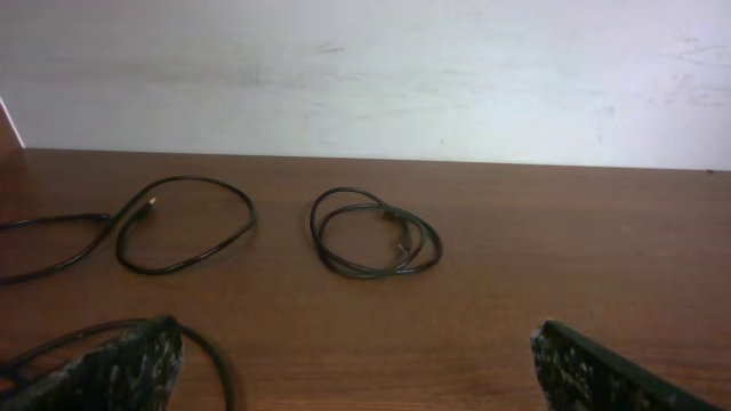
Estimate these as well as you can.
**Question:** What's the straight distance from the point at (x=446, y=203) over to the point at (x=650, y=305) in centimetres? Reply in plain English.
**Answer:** A string stretched from the point at (x=446, y=203) to the point at (x=650, y=305) would measure 24.8 cm.

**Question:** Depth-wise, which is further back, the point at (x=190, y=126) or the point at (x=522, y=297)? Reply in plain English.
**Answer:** Between the point at (x=190, y=126) and the point at (x=522, y=297), the one lying at greater depth is the point at (x=190, y=126).

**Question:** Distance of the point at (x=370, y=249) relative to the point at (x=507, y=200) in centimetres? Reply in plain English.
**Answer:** From the point at (x=507, y=200) to the point at (x=370, y=249) it is 22.7 cm.

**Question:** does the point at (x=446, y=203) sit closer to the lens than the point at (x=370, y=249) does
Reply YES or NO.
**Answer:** NO.

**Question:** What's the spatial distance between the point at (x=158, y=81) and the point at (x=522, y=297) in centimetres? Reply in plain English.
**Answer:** A straight line from the point at (x=158, y=81) to the point at (x=522, y=297) would be 58.8 cm long.

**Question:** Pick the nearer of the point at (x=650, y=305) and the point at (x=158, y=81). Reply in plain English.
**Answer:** Between the point at (x=650, y=305) and the point at (x=158, y=81), the lens is nearest to the point at (x=650, y=305).

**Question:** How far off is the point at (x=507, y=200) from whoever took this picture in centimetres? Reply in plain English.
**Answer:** From where the picture was taken, the point at (x=507, y=200) is about 52.1 cm away.

